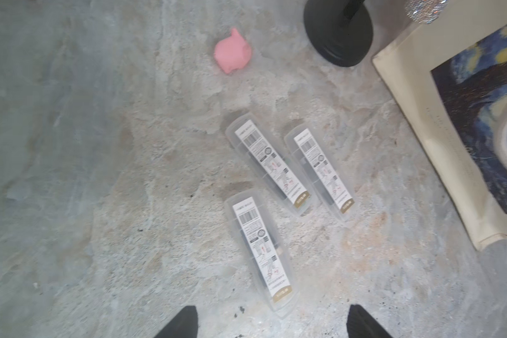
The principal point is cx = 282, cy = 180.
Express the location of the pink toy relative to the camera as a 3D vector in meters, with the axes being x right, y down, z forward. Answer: -0.048, -0.151, 0.238
